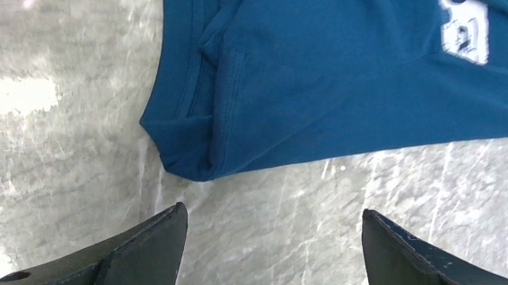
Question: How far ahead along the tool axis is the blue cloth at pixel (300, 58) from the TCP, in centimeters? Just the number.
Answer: 13.5

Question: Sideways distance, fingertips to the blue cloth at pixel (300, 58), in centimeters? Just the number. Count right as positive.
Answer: +1.3

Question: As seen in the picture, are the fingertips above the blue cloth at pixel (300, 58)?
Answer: no

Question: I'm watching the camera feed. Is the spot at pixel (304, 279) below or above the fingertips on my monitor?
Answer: below

